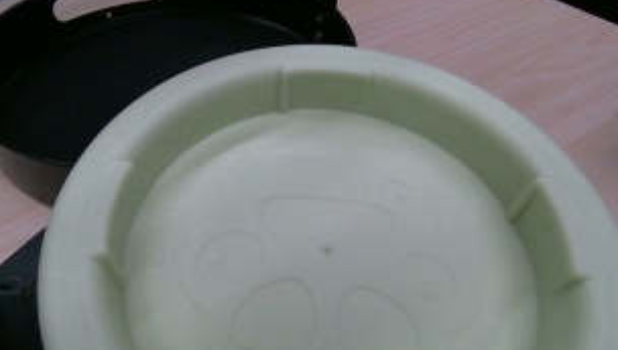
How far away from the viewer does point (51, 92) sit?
0.303 metres

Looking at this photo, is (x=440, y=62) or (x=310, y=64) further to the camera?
(x=440, y=62)

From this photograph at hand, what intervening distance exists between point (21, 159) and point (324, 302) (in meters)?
0.200

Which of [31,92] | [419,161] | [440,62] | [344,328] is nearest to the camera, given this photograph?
[344,328]

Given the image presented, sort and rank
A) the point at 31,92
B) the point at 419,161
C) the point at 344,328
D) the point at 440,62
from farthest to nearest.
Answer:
the point at 440,62, the point at 31,92, the point at 419,161, the point at 344,328

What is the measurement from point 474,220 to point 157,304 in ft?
0.190

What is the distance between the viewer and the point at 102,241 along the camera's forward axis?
0.063 m

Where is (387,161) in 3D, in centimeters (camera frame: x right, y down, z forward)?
(1.5, -0.2, 9.0)

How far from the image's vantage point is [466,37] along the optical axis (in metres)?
0.397

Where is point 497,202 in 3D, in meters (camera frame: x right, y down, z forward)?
(0.035, 0.005, 0.086)

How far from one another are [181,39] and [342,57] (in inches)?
11.94

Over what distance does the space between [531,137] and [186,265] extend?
66mm

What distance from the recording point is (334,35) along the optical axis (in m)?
0.332

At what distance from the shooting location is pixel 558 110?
1.083ft

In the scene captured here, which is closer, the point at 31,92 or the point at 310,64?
the point at 310,64

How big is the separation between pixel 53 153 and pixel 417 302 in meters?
0.259

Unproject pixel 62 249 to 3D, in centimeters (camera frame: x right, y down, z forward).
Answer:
(-3.6, 1.1, 6.1)

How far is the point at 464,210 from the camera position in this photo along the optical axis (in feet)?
0.278

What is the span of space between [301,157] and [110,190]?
0.036 meters

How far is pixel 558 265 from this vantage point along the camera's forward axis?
7.3 centimetres

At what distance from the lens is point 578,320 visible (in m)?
0.065

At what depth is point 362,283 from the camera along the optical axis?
7.4cm

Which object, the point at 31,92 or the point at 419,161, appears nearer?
the point at 419,161
